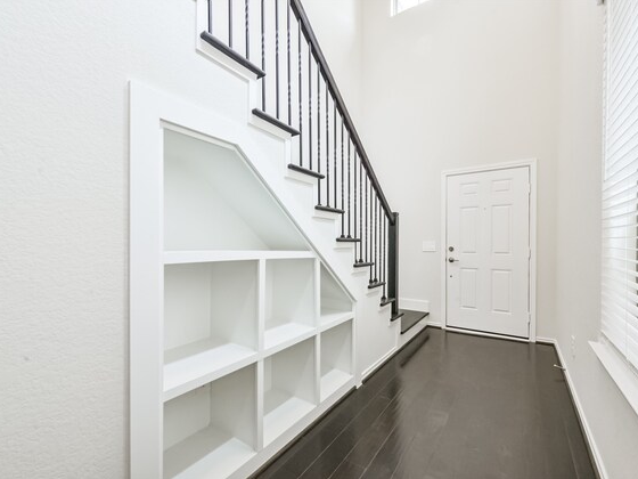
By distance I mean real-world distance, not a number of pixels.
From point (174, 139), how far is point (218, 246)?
0.64 metres

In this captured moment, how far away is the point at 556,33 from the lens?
3.03 metres

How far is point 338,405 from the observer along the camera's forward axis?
77.7 inches

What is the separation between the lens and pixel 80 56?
0.89 meters

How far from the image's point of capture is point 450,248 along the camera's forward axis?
11.8ft

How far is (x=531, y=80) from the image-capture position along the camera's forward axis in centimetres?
315

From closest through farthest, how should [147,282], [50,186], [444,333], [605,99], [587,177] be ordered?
[50,186] < [147,282] < [605,99] < [587,177] < [444,333]

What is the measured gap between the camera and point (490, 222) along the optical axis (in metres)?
3.36

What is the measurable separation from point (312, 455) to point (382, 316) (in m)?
1.31

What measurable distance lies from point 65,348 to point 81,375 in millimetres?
96

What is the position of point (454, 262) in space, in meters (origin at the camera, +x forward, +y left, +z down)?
(3.58, -1.65, 0.29)

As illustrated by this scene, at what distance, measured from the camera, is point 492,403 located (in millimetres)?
1954

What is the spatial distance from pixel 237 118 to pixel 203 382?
1124 millimetres

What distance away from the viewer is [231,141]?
1298 mm

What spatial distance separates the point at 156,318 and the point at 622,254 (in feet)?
6.25

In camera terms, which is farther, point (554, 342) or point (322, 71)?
point (554, 342)

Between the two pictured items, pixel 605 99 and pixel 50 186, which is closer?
pixel 50 186

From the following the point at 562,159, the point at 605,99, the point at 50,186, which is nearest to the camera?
the point at 50,186

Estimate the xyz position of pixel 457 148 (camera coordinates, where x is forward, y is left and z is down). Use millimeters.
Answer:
(3566, -1688, -1099)

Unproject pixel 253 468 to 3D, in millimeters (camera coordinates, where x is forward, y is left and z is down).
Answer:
(1403, 300, 1060)

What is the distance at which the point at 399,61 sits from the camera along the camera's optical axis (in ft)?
13.1

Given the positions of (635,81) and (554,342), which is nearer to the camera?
(635,81)

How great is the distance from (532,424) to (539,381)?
0.68 meters
